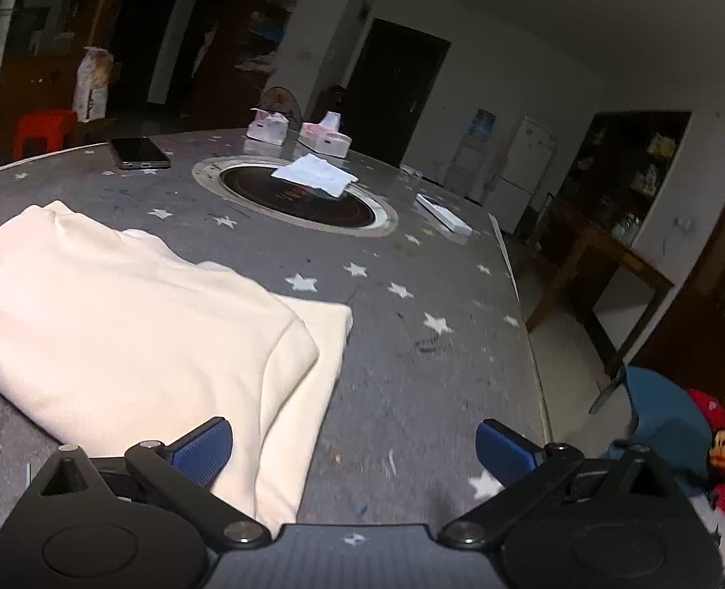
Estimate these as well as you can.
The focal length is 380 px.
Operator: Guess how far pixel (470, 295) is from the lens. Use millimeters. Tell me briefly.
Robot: Pixel (470, 295) lies at roughly 427 millimeters from the camera.
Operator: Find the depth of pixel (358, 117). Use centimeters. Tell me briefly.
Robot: The estimated depth of pixel (358, 117) from the camera is 459.9 centimeters.
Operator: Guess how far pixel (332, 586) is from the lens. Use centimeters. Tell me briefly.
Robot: Looking through the camera, pixel (332, 586) is about 3.8 centimeters away.
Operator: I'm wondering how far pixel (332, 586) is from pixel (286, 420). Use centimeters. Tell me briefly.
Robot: Between pixel (286, 420) and pixel (332, 586), the distance is 13.9 centimeters.
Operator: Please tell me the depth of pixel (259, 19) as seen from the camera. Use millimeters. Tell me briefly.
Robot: In camera coordinates, pixel (259, 19) has a depth of 3055 millimeters.
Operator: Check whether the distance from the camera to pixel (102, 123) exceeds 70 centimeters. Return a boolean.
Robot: true
